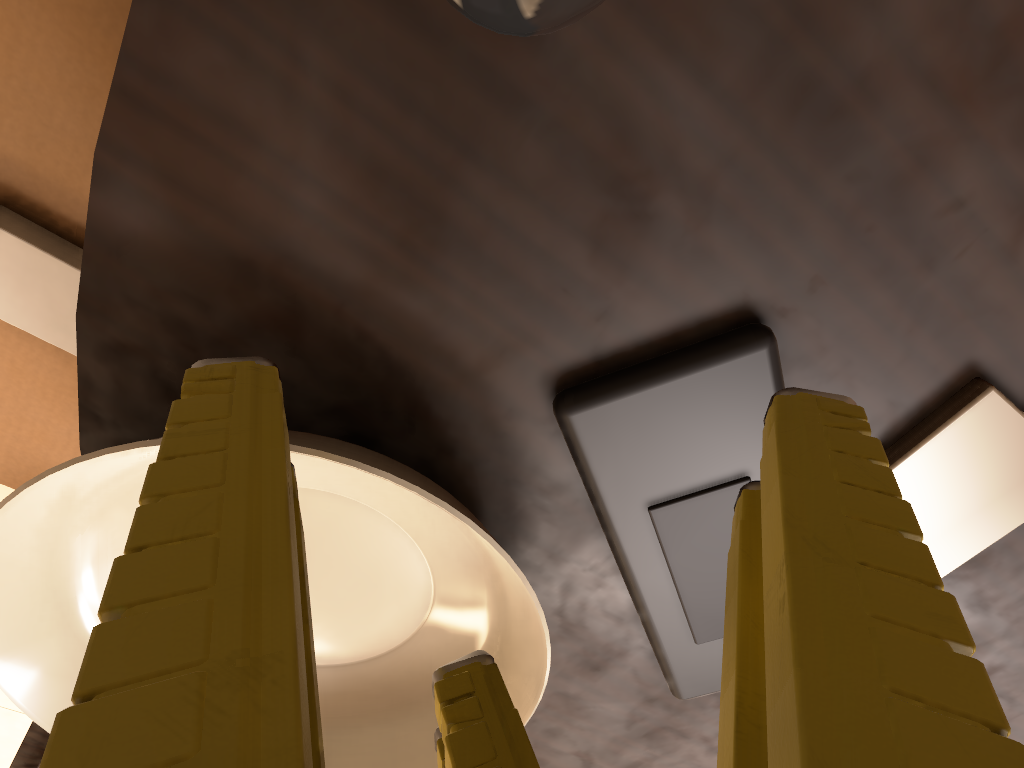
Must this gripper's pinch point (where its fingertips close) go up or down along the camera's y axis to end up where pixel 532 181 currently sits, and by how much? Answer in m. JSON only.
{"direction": "up", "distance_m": 0.091}

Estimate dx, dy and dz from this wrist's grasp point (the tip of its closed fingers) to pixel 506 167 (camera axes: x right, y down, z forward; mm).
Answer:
(-5, -95, 52)

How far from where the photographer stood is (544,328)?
22.9 cm

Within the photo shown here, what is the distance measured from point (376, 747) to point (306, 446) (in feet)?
0.770

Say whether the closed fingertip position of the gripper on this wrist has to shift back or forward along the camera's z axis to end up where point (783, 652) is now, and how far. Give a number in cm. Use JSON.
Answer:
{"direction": "back", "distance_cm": 7.2}

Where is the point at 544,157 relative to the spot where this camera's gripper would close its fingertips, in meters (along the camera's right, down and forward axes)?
(0.009, -0.099, 0.051)

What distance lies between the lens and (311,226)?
0.206m

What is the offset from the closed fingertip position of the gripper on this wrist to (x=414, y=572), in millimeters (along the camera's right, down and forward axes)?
(-56, 87, 146)

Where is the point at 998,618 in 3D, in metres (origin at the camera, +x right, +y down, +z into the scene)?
(0.298, 0.143, 0.328)

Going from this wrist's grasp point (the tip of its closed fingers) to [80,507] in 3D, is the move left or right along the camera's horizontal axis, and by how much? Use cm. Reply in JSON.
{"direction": "left", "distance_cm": 19.7}

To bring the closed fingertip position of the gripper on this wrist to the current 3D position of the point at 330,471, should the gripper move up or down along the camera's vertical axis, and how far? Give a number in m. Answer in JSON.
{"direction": "down", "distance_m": 0.025}

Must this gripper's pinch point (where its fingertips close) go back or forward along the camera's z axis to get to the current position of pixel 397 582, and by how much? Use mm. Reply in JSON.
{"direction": "forward", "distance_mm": 149}

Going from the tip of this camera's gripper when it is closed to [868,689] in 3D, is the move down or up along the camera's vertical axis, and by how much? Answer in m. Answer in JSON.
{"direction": "down", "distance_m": 0.021}

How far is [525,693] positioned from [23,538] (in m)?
0.238

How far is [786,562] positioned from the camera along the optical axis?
8.4 cm

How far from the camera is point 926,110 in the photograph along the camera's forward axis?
0.193 m

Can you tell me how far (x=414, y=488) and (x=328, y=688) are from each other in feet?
0.681

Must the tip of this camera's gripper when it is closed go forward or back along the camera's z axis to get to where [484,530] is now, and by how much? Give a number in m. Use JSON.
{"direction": "forward", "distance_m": 0.073}

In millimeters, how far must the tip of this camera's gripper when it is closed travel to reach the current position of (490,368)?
94

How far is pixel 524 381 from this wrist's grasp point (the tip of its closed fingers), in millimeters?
96
